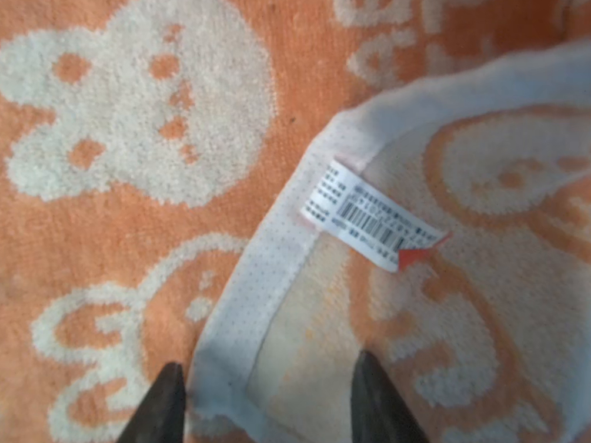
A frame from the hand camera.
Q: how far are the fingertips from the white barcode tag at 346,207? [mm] roughly 49 millimeters
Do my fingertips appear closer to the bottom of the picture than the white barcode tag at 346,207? yes
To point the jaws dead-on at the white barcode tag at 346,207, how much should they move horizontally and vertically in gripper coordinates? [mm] 27 millimeters to the right and 31 millimeters up
